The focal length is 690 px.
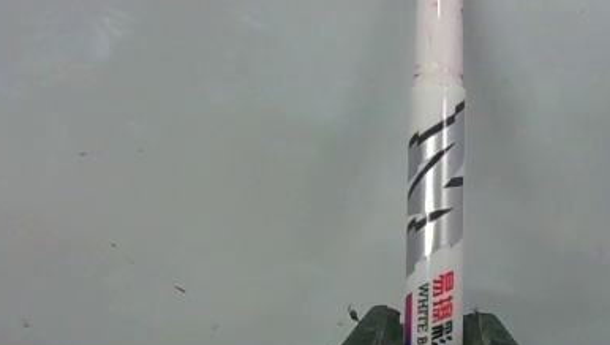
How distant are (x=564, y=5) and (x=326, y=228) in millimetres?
75

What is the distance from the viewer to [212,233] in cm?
17.4

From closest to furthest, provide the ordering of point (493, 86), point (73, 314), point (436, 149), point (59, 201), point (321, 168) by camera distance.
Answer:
point (436, 149)
point (493, 86)
point (321, 168)
point (59, 201)
point (73, 314)

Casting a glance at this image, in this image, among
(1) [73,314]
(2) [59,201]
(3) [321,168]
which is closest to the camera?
(3) [321,168]

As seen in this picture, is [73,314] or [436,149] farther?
[73,314]

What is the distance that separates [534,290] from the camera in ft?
0.551

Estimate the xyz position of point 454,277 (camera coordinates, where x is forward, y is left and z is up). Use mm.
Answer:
(112, -25, -18)

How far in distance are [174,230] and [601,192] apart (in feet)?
0.336

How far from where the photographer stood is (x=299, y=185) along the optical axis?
16.1 centimetres

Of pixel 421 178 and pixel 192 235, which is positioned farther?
pixel 192 235

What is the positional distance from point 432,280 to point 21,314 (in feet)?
0.450

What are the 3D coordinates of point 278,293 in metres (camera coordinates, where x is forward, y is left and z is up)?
(0.184, 0.006, -0.032)

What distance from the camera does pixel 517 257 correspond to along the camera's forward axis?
16.2 centimetres

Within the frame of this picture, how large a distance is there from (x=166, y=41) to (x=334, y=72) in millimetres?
33

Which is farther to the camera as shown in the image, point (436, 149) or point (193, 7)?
point (193, 7)

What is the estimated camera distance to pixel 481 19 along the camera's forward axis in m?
0.129

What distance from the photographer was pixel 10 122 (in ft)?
0.544

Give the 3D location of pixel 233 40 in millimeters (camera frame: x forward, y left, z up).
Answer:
(143, 13, 25)

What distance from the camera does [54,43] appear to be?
0.497 feet

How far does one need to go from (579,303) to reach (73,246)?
0.426 ft

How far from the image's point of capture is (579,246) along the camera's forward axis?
0.513ft

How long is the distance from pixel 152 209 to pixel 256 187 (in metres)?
0.027

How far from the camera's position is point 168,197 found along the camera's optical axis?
0.557ft
